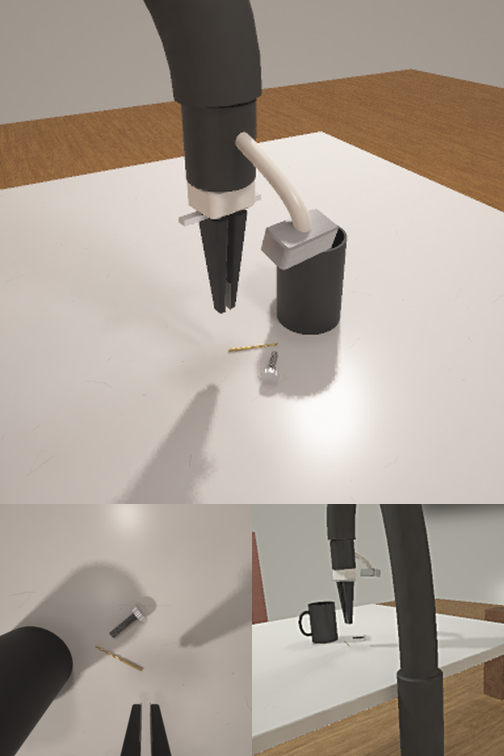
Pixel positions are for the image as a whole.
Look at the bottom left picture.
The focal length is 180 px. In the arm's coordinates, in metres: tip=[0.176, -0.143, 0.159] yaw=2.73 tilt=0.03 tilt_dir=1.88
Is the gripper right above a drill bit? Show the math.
Drill bit: pixel (120, 659)
Where the gripper would land: (144, 667)
Offset right in the image: about -0.026 m
Offset up in the image: about 0.013 m
Image right, in the arm's axes = (cos(yaw), sin(yaw)) = (cos(2.73), sin(2.73)) = (-0.916, 0.400)
Image up, in the arm's axes = (-sin(yaw), cos(yaw)) = (-0.400, -0.916)
Move = offset right * image right + offset up * image up = -0.026 * (-0.916, 0.400) + 0.013 * (-0.400, -0.916) = (0.019, -0.022) m
Goal = tip + move = (0.176, -0.143) + (0.019, -0.022) = (0.195, -0.165) m
Length of the move = sqrt(0.019^2 + (-0.022)^2) = 0.029 m
Lined up (within 0.02 m)? 0.029 >= 0.02, so no
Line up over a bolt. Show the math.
Bolt: pixel (128, 620)
Where the gripper would land: (144, 667)
Offset right in the image: about -0.015 m
Offset up in the image: about 0.059 m
Image right, in the arm's axes = (cos(yaw), sin(yaw)) = (cos(2.73), sin(2.73)) = (-0.916, 0.400)
Image up, in the arm's axes = (-sin(yaw), cos(yaw)) = (-0.400, -0.916)
Move = offset right * image right + offset up * image up = -0.015 * (-0.916, 0.400) + 0.059 * (-0.400, -0.916) = (-0.010, -0.060) m
Goal = tip + move = (0.176, -0.143) + (-0.010, -0.060) = (0.166, -0.203) m
Length of the move = sqrt((-0.010)^2 + (-0.060)^2) = 0.061 m
Lined up already (within 0.02 m)? 0.061 >= 0.02, so no
